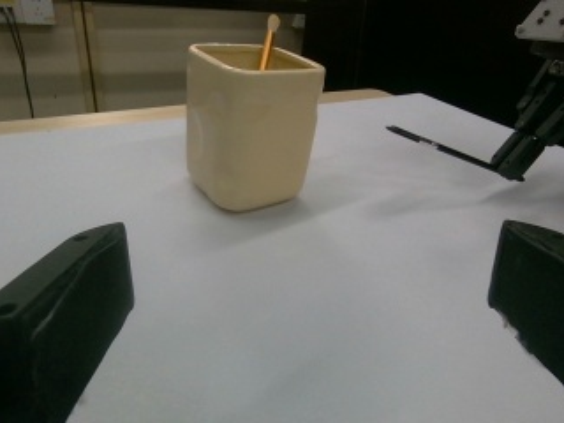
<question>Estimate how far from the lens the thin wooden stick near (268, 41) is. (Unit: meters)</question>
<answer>0.305m</answer>
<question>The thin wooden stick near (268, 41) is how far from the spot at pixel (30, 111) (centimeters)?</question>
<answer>128.0cm</answer>
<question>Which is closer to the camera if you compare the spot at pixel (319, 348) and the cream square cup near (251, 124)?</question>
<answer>the spot at pixel (319, 348)</answer>
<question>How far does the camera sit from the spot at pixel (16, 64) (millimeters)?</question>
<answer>1164mm</answer>
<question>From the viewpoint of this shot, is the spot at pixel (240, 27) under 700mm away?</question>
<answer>no</answer>
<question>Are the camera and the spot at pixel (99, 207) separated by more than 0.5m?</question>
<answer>no</answer>
